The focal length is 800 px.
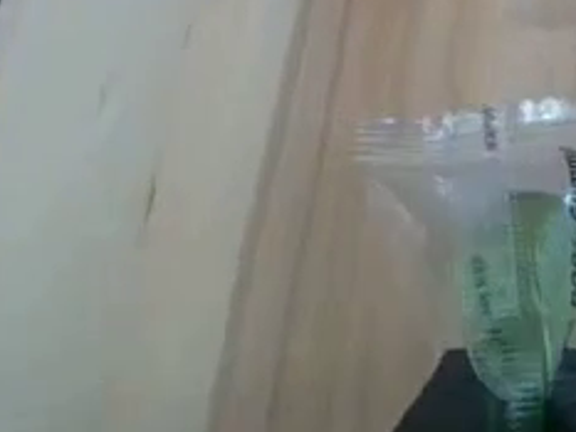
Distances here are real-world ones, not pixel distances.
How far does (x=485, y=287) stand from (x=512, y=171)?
0.02m

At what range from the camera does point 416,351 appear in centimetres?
10.0

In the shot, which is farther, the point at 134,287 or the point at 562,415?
the point at 134,287

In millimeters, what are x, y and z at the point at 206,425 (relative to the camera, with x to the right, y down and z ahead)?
(-10, 26, 102)

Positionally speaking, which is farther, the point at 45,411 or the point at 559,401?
the point at 45,411

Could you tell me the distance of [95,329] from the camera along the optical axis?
0.374ft

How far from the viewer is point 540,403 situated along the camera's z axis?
87 millimetres

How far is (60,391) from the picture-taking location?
112mm

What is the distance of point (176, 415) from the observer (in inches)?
4.10

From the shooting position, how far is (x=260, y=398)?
0.10 m

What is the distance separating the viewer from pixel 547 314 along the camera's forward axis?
0.317 ft

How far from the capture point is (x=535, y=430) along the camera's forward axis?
0.294 ft

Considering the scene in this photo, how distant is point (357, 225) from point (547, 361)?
1.24 inches

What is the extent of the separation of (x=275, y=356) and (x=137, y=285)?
24mm

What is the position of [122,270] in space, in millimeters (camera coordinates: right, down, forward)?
(-22, 8, 117)
